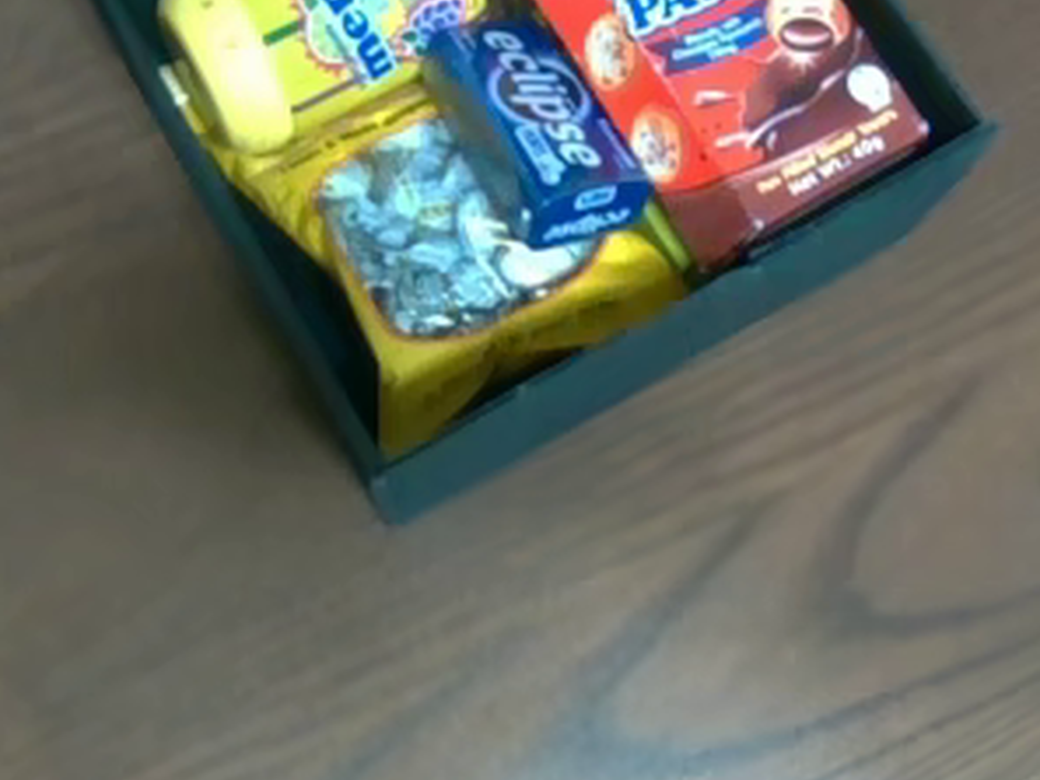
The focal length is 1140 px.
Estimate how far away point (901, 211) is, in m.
0.327
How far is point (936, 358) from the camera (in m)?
0.383
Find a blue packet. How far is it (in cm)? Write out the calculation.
Location: (541, 138)
Edges: (473, 165), (589, 94)
Apparent size = √((589 - 473)² + (165 - 94)²) = 136 px
Real size ≈ 4.0 cm
Distance = focal length × real size / apparent size = 1140 × 4.0 / 136 = 33.5 cm
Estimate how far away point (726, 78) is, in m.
0.314
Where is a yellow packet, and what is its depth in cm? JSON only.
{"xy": [477, 306], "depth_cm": 34.4}
